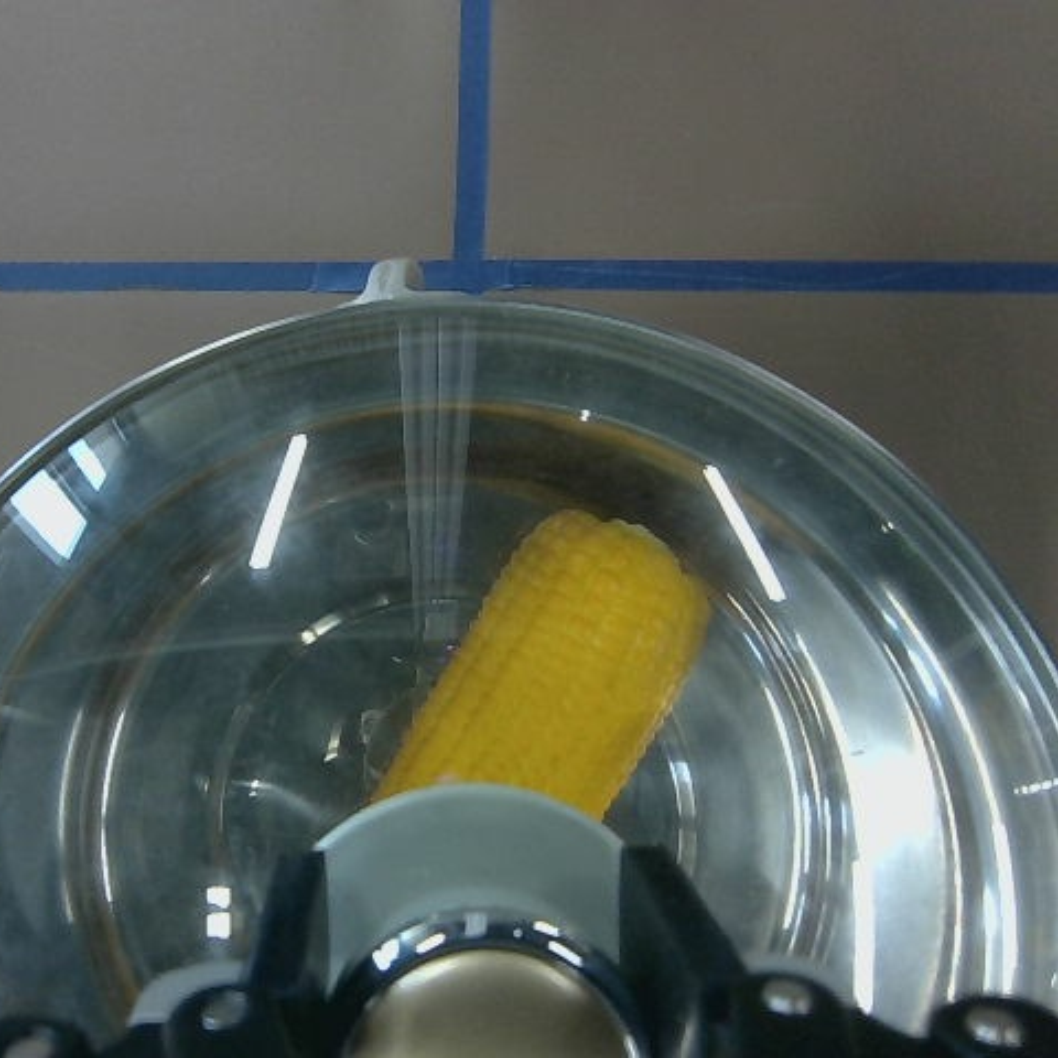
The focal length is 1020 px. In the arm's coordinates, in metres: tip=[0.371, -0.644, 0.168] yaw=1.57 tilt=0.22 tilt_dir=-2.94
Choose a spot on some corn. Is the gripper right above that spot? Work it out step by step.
Corn: at (567, 664)
Going straight down, the gripper lands at: (472, 905)
Gap right in the image ~ 0.024 m
Gap up in the image ~ 0.036 m
Image right, in the arm's axes = (cos(yaw), sin(yaw)) = (cos(1.57), sin(1.57)) = (0.001, 1.000)
Image up, in the arm's axes = (-sin(yaw), cos(yaw)) = (-1.000, 0.001)
Move = gap right * image right + gap up * image up = 0.024 * (0.001, 1.000) + 0.036 * (-1.000, 0.001) = (-0.036, 0.024) m
Target = tip + move = (0.371, -0.644) + (-0.036, 0.024) = (0.335, -0.620) m
Length of the move = sqrt((-0.036)**2 + 0.024**2) = 0.043 m
Lined up (within 0.02 m)? 0.043 >= 0.02, so no
